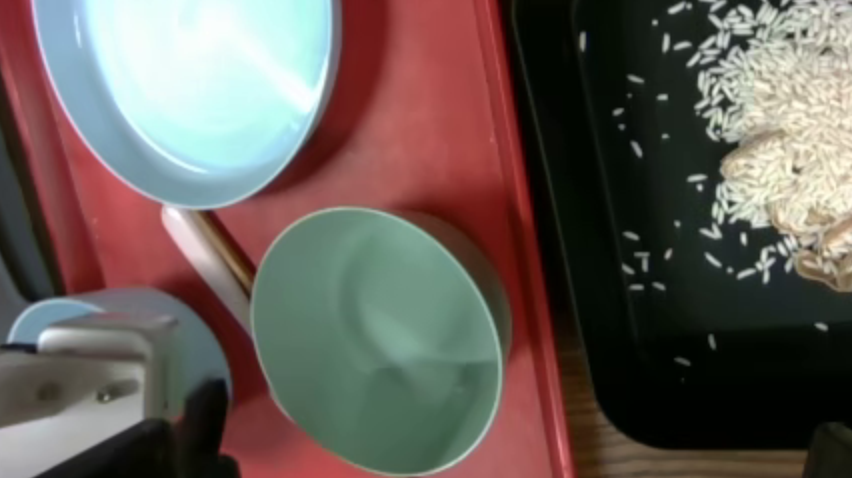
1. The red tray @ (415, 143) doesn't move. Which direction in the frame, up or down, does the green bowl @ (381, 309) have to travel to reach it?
up
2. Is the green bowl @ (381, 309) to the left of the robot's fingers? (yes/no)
yes
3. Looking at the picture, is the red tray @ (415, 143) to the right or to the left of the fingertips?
left
